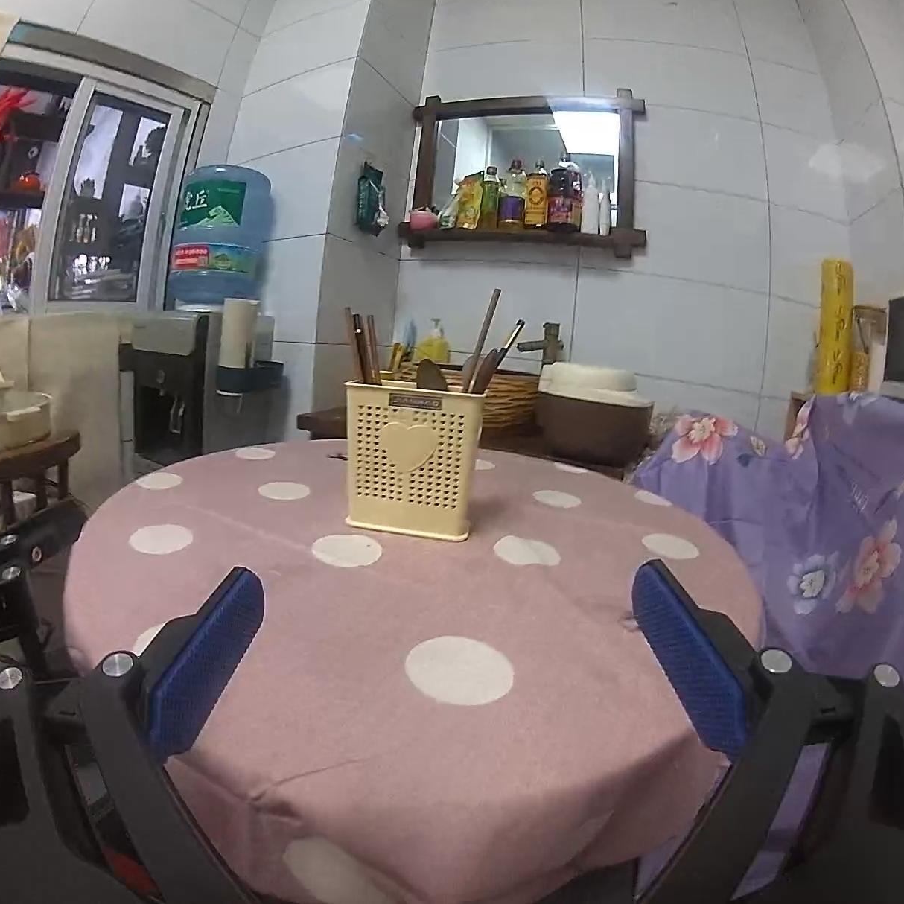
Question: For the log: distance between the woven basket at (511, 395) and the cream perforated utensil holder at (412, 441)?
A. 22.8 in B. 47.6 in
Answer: A

